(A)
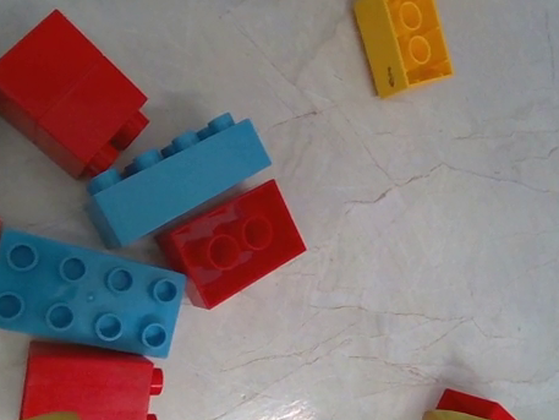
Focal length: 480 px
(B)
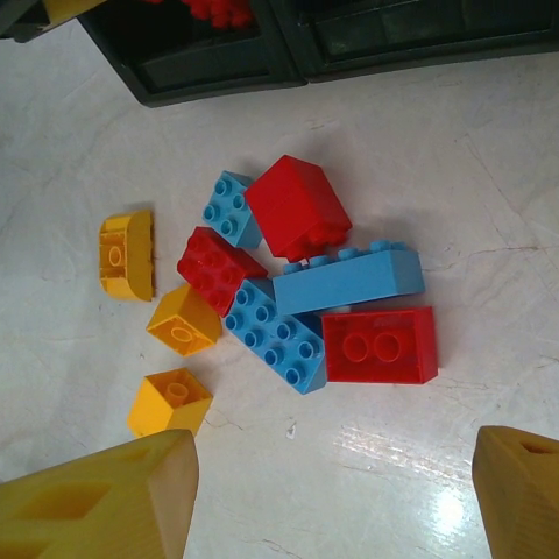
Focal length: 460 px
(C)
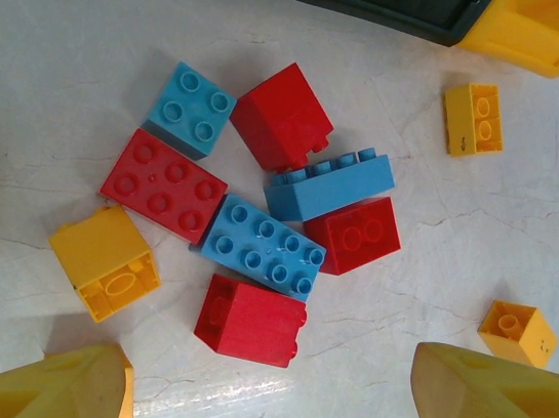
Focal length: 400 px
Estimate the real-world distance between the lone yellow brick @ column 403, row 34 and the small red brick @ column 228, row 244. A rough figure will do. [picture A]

Best guess: 134 mm.

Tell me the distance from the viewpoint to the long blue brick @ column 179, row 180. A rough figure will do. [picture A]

The long blue brick @ column 179, row 180 sits about 164 mm away.

